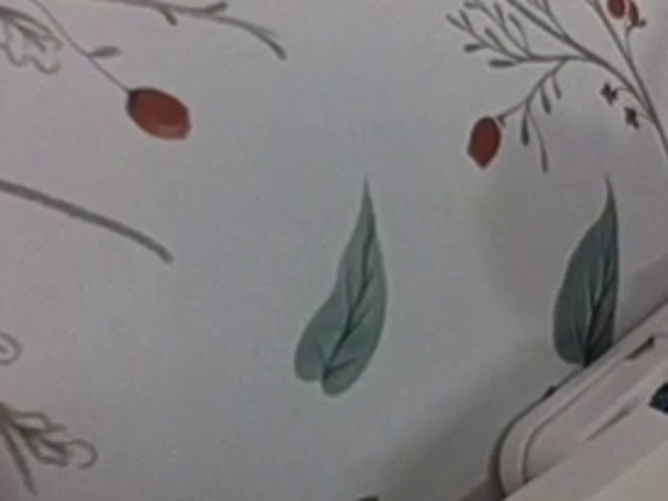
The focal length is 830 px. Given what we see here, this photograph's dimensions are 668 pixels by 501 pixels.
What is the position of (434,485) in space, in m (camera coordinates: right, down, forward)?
(0.013, 0.031, 0.107)

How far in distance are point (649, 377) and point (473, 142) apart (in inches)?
1.69

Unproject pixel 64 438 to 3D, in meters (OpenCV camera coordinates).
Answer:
(-0.029, 0.019, 0.084)

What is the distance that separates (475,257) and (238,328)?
0.124 feet

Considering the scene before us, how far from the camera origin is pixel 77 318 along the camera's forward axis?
87 millimetres

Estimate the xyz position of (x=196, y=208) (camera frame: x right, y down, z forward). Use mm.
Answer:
(-16, -5, 96)

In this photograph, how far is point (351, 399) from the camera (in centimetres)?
10.3

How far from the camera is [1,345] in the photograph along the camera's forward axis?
0.08 metres

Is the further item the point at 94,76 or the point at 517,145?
the point at 517,145

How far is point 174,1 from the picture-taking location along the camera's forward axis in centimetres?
9.8

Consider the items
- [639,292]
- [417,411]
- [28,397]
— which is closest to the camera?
[28,397]

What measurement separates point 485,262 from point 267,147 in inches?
1.43

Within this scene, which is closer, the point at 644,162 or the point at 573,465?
the point at 573,465

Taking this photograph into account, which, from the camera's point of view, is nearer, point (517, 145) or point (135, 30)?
point (135, 30)

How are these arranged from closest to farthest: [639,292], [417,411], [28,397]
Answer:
[28,397]
[417,411]
[639,292]

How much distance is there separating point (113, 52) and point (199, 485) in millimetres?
50

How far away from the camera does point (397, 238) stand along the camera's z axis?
0.362 ft

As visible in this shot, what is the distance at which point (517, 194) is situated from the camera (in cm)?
12.2

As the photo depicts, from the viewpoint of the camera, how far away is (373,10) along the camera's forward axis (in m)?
0.11

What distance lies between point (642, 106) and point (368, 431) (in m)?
0.08

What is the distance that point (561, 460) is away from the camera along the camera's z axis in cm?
10.2

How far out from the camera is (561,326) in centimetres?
12.3
